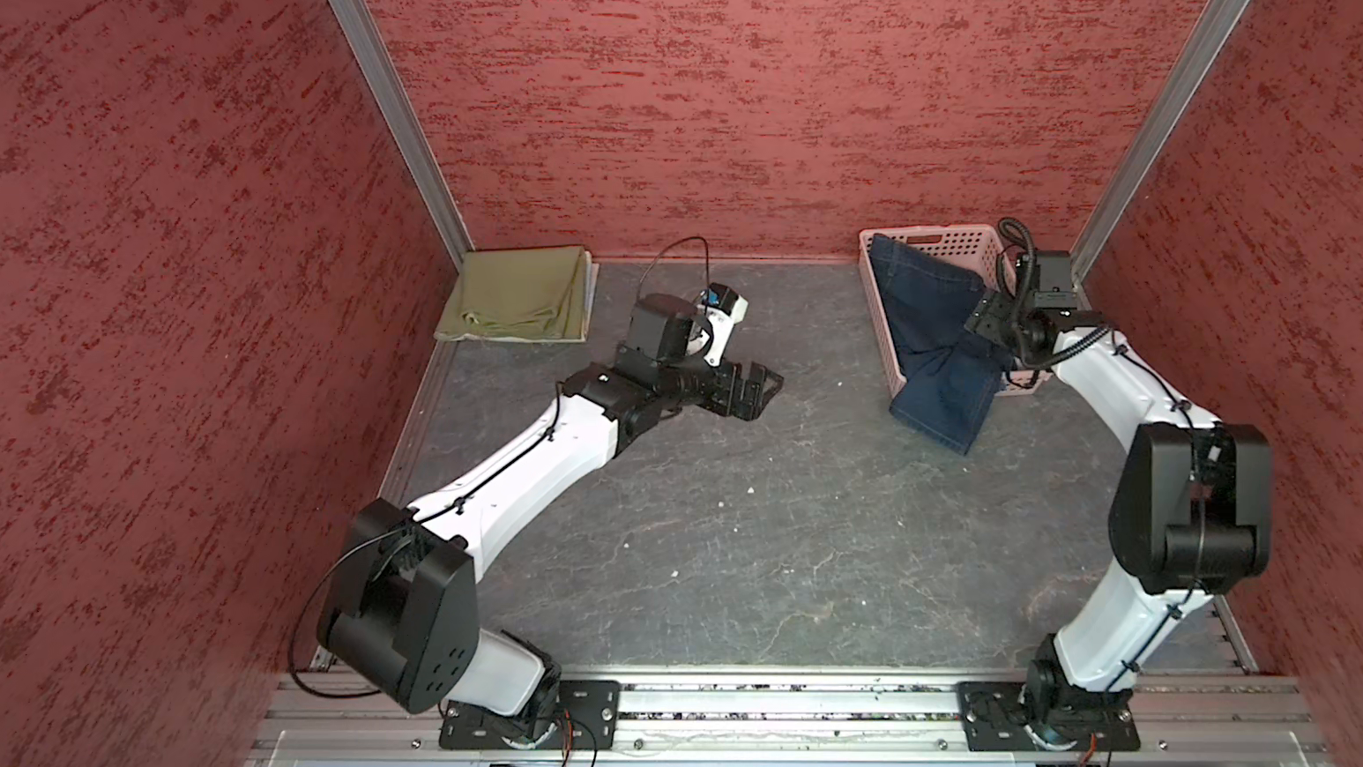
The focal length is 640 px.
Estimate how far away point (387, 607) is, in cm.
45.2
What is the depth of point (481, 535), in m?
0.453
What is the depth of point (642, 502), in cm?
92.8
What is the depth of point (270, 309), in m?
0.757
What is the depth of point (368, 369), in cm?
94.7
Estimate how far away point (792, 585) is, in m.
0.857
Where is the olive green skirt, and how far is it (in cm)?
(526, 294), 110.4 cm
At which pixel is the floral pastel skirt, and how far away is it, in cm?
(592, 271), 121.4 cm
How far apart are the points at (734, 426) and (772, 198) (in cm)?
42.1
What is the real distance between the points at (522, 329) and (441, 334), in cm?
13.7
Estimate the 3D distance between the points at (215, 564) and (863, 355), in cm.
90.2
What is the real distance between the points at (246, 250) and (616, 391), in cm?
47.5
